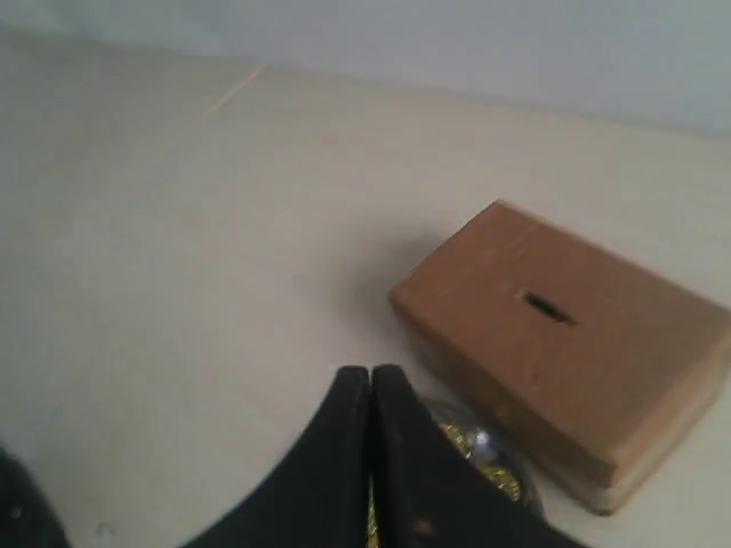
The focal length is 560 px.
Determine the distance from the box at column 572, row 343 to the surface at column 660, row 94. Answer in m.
That's roughly 0.378m.

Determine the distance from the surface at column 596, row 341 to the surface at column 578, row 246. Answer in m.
That's roughly 0.085m.

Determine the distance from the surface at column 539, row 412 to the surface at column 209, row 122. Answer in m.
That's roughly 0.759m.

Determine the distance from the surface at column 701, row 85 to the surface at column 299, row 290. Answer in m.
That's roughly 0.466m.

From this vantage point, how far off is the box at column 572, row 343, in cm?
I'd say 36.9cm.

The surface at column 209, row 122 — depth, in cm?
Its depth is about 93.5cm.

